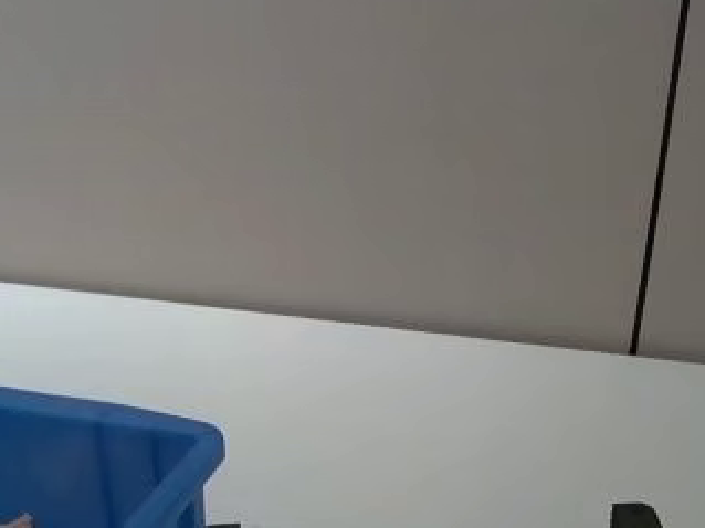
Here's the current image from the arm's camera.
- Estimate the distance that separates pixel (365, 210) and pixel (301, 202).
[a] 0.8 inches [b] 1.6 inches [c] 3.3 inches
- b
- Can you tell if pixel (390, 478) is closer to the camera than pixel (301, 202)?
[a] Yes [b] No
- a
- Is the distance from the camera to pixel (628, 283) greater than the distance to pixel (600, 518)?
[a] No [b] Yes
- b
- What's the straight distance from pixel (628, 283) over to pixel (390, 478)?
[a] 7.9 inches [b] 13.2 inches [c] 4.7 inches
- a
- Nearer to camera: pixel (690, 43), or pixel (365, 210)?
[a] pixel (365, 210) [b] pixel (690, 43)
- b
